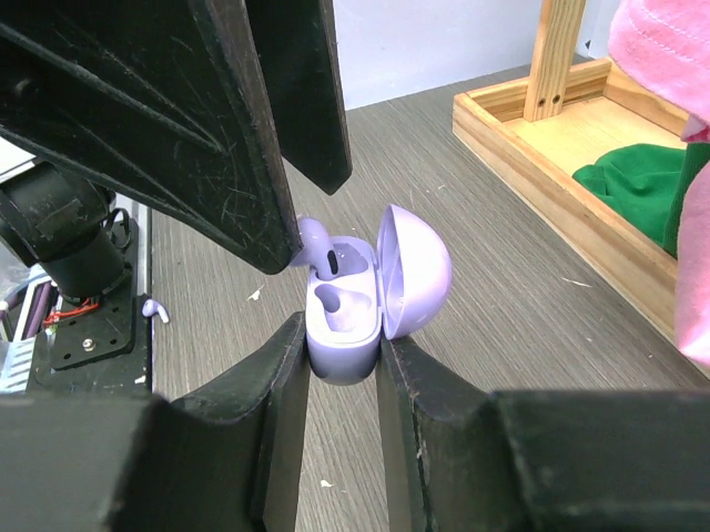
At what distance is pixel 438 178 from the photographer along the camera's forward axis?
1.683 ft

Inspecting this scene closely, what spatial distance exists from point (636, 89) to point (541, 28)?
0.515ft

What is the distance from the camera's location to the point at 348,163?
0.516 ft

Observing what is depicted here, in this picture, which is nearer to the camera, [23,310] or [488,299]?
[488,299]

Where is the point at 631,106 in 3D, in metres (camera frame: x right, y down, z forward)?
(0.366, -0.212, 0.557)

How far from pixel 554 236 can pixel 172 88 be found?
0.409 meters

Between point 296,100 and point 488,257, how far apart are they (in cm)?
31.1

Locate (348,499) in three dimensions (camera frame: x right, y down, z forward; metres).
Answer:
(0.000, 0.148, 0.280)

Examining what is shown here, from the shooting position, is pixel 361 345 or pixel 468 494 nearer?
pixel 468 494

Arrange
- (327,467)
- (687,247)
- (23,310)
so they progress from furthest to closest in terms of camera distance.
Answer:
1. (23,310)
2. (327,467)
3. (687,247)

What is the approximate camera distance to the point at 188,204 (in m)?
0.110

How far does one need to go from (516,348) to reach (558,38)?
382mm

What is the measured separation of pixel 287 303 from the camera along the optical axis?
0.405 metres

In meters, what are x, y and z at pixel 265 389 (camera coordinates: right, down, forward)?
(-0.016, 0.023, 0.083)

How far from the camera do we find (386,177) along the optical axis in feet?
1.729

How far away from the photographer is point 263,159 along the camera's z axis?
0.098 metres

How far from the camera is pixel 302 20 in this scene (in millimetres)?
133

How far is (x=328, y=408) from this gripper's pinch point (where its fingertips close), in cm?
19.7

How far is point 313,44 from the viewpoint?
0.448ft

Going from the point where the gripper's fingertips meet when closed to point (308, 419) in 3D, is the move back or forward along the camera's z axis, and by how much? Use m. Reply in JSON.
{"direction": "forward", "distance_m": 0.172}

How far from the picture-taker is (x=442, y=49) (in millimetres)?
705

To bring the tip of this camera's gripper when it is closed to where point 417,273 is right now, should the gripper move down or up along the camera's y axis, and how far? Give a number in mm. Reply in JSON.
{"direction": "up", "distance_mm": 17}

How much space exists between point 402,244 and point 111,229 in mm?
477

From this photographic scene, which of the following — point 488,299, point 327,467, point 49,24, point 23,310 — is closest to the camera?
point 49,24

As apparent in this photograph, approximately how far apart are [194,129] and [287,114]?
6.2cm

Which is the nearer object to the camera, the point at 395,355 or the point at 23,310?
the point at 395,355

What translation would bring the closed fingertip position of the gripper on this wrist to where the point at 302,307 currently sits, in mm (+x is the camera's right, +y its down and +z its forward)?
(-40, 16, 249)
